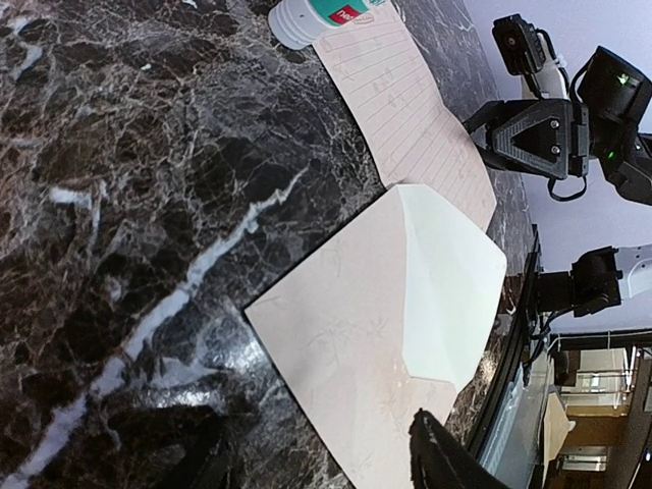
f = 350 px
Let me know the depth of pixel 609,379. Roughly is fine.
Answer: Depth: 143 inches.
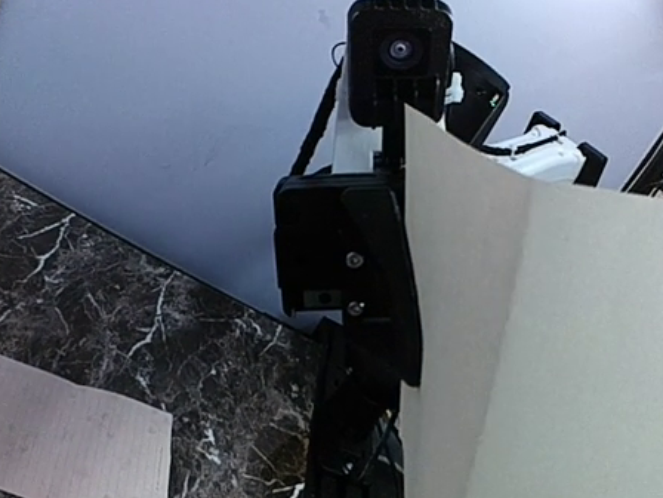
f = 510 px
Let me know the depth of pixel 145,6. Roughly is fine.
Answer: Depth: 25 inches.
